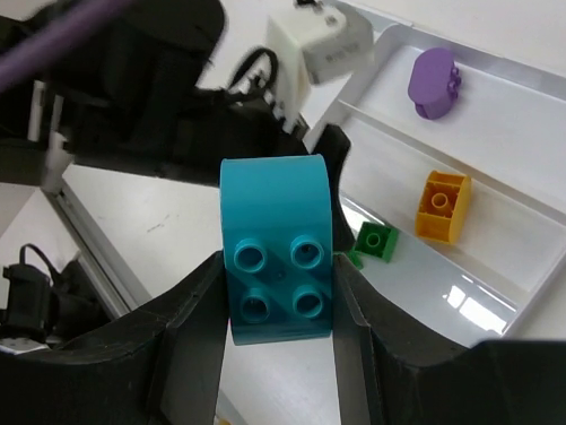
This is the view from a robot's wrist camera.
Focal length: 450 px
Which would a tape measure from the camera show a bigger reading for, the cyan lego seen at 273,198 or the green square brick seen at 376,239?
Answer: the green square brick
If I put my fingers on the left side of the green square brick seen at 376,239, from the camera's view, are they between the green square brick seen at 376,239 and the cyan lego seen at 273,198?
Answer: yes
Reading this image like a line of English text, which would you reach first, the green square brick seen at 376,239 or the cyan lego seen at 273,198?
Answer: the cyan lego
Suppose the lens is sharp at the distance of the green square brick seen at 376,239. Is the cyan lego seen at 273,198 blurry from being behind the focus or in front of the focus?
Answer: in front of the focus
